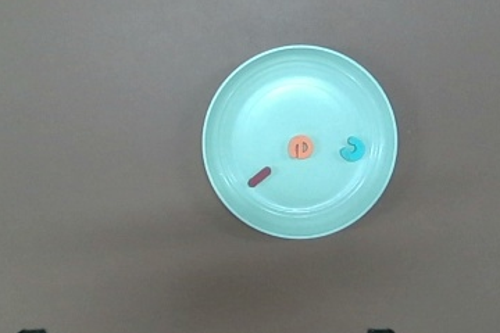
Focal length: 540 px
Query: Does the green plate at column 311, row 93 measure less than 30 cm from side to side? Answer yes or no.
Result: yes
